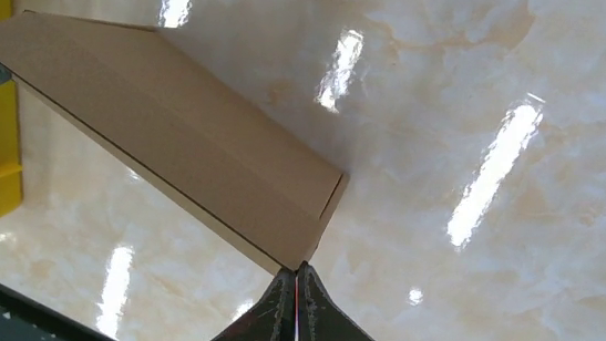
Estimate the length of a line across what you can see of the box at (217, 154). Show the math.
Actual span ≈ 12.8 cm
Edge pixels: (32, 12), (320, 233)
Span in the image = sqrt((320 - 32)^2 + (233 - 12)^2) = 363 px
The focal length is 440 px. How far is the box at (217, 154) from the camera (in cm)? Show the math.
Distance = focal length * actual span / span in the image = 440 * 12.8 / 363 = 15.5 cm
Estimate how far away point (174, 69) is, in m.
0.196
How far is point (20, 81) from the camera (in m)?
0.140
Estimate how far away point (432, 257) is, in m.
0.236
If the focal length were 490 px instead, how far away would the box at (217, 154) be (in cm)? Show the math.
Distance = focal length * actual span / span in the image = 490 * 12.8 / 363 = 17.3 cm
